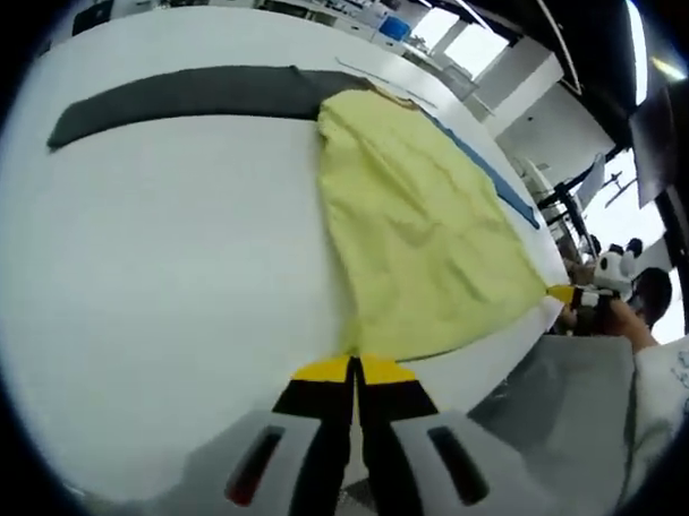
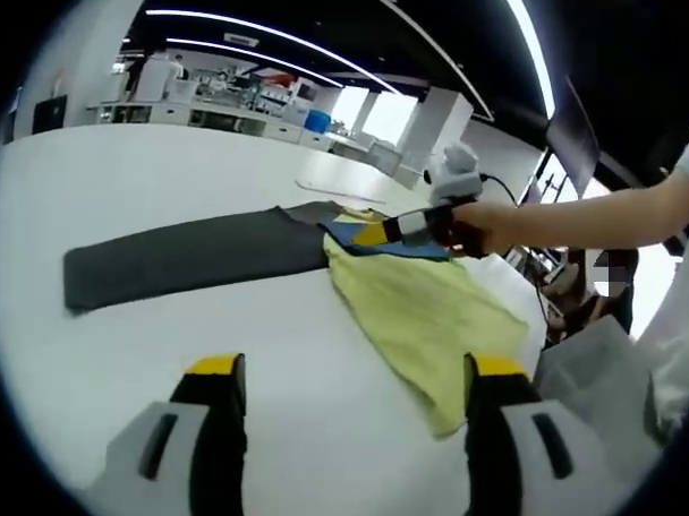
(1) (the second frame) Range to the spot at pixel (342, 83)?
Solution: 586.2 centimetres
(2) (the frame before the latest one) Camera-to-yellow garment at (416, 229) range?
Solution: 20.0 centimetres
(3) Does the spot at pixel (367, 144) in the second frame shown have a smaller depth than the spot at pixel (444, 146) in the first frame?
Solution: no
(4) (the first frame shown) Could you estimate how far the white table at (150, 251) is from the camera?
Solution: 10.3 centimetres
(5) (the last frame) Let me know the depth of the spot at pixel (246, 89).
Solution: 433.9 centimetres
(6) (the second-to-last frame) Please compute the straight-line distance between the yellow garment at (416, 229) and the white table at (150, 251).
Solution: 20.0 centimetres
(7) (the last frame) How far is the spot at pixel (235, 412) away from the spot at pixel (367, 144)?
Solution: 399.3 centimetres
